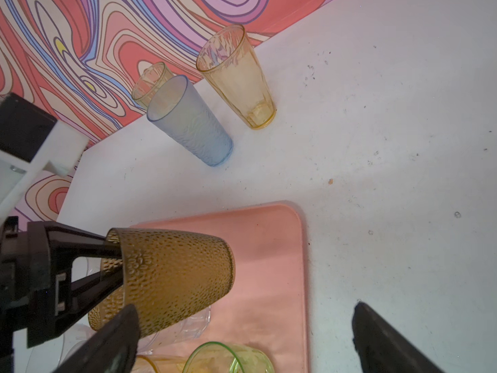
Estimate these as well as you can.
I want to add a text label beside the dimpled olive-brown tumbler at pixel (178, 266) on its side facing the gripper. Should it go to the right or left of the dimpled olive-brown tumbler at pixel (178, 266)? Right.
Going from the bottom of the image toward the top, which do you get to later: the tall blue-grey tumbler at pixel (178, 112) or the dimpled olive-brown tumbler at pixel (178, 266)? The tall blue-grey tumbler.
